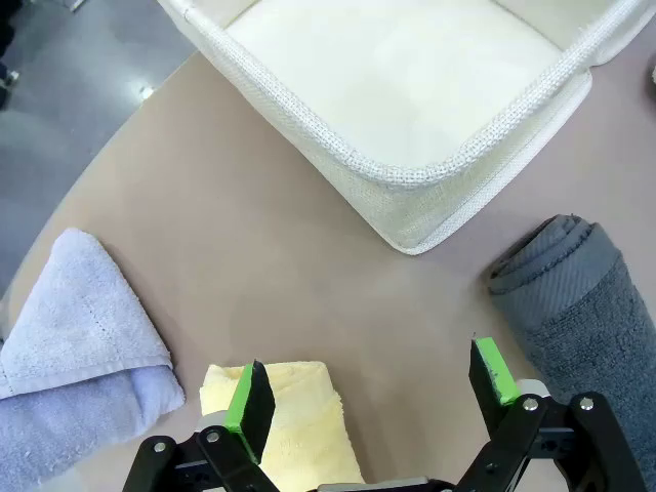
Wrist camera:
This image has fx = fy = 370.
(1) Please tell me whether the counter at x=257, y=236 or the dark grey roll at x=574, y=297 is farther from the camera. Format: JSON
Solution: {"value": "counter"}
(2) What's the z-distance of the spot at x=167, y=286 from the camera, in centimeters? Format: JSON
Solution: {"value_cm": 28.3}
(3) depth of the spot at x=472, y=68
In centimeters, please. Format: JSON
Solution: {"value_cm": 24.2}
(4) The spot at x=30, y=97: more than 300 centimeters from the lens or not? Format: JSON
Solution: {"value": false}
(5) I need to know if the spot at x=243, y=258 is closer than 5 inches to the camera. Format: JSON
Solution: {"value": false}
